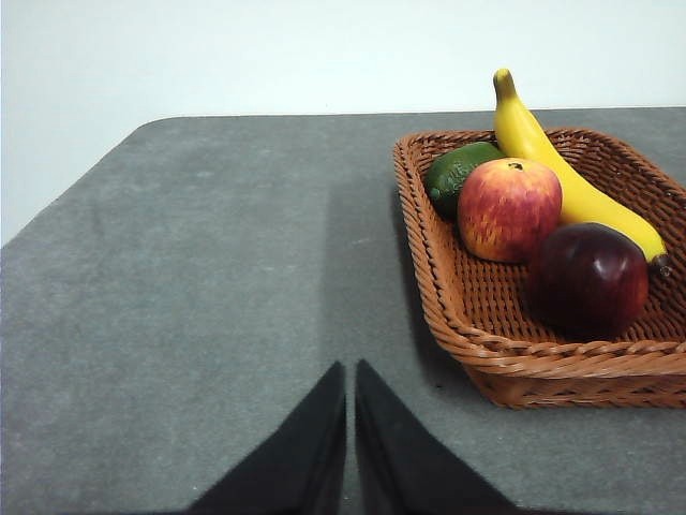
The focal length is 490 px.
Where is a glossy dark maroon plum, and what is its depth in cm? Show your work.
Position in the image: (586, 281)
Endpoints: (563, 331), (614, 230)
Size in pixels = √((614 - 563)² + (331 - 230)²) = 113 px
Physical size ≈ 6.1 cm
Depth = focal length · physical size / size in pixels = 490 · 6.1 / 113 = 26.5 cm
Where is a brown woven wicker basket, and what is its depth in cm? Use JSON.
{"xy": [522, 365], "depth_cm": 20.4}
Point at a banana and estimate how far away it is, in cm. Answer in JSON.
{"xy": [520, 136], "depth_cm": 39.4}
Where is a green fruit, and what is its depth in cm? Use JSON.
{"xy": [448, 171], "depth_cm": 38.6}
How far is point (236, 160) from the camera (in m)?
0.557
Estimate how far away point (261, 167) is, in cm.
53.6
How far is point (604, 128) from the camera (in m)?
0.636
